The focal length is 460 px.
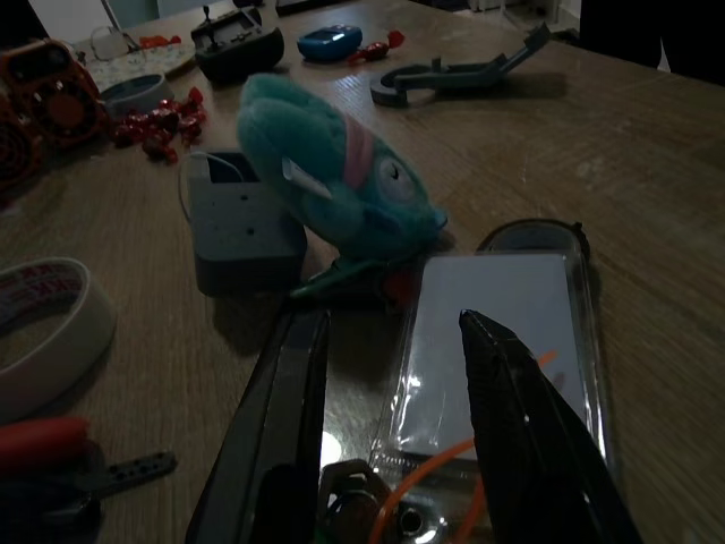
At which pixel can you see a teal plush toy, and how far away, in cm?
(339,170), 18.4 cm

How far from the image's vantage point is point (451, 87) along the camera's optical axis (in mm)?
372

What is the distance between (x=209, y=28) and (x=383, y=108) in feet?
0.910

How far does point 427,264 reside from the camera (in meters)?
0.203

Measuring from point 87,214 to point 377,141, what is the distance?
0.830ft

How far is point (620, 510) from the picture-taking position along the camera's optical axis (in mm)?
60

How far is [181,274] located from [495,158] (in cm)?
20.7

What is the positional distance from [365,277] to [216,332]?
0.077m

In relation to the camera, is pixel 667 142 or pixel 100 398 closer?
pixel 100 398

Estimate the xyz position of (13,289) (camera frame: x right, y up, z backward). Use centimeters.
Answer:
(-19.7, -0.9, -25.2)

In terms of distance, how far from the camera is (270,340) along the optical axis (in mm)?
204

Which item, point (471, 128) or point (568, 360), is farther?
point (471, 128)

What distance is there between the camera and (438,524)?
13.0 centimetres

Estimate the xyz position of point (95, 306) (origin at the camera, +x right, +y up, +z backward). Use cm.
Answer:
(-13.4, -1.7, -22.5)

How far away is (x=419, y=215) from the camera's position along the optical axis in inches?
8.23

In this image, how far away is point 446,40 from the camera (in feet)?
1.625

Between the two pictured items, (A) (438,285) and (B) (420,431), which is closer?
(B) (420,431)

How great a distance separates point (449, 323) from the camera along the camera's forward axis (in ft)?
0.587

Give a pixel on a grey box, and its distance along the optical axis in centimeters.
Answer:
[237, 228], 20.8 centimeters

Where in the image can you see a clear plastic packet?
(442, 351)
